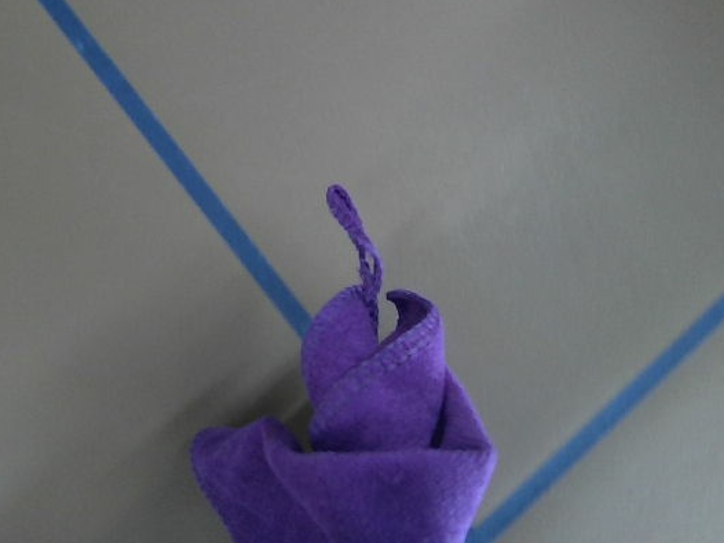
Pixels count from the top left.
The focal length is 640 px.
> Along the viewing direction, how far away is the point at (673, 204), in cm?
33.7 cm
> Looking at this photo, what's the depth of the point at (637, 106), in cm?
34.2 cm
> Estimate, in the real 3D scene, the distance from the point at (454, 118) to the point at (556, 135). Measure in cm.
5.4 cm
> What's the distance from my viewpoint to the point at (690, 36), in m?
0.354 m
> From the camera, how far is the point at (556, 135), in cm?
33.2 cm
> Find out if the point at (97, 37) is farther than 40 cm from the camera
No
